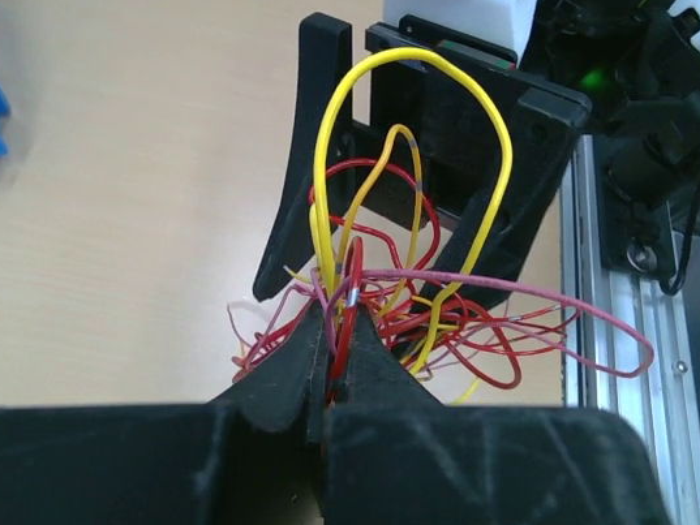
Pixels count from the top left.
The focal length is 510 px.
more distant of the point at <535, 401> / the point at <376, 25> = The point at <535, 401>.
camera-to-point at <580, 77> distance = 25.7cm.
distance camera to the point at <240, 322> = 38.9cm.
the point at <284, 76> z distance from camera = 49.4cm.
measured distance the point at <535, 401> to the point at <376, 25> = 31.7cm.
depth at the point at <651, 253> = 45.8cm.
